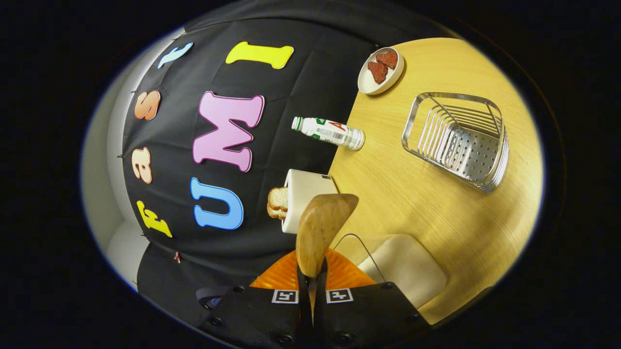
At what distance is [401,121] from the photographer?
24.9 cm

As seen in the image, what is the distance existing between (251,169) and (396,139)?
577mm

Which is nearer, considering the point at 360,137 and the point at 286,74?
the point at 360,137

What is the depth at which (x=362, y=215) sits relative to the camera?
0.328 meters

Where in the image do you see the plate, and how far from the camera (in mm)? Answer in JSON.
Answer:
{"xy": [368, 82], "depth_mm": 358}

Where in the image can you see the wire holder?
[458, 140]

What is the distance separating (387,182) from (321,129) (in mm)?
201

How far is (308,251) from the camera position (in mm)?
88

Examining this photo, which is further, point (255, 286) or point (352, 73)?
point (352, 73)

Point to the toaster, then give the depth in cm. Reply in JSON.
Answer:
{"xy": [305, 194], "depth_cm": 38.0}

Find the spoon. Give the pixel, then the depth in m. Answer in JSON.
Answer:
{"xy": [320, 228], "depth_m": 0.087}

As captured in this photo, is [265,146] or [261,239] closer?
[265,146]

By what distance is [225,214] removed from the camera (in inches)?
27.70

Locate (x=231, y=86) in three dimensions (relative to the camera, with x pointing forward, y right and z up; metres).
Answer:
(0.481, -0.340, 0.445)

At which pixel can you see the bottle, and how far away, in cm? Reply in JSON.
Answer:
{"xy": [330, 132], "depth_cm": 35.4}

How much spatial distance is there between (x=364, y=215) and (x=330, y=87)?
56.3 centimetres

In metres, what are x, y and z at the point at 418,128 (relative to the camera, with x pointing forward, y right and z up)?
(0.206, 0.184, 0.097)

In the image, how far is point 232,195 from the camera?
675 mm

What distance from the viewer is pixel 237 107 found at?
0.529 m

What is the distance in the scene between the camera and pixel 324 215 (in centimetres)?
8.8

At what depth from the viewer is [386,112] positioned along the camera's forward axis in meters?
0.297

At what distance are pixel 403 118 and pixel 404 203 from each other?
0.602ft
